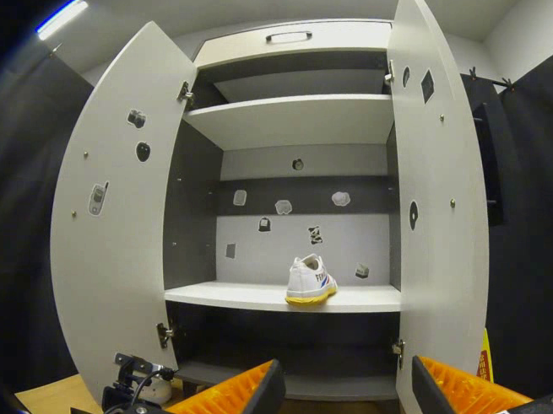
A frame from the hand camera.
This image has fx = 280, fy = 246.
**Question:** depth of the point at 255,76
(in millimeters) Digits only.
**Answer:** 687

**Question:** Any idea how far the point at 452,295 is from the point at 332,48? (in millimeters) Digits only.
**Answer:** 639

**Question:** Can you measure the point at 154,125 to the point at 198,94? (in millimeters) Digits only.
**Answer:** 216

**Question:** For this photo, is the point at 230,180 or the point at 452,295 closer to the camera?
**Answer:** point at 452,295

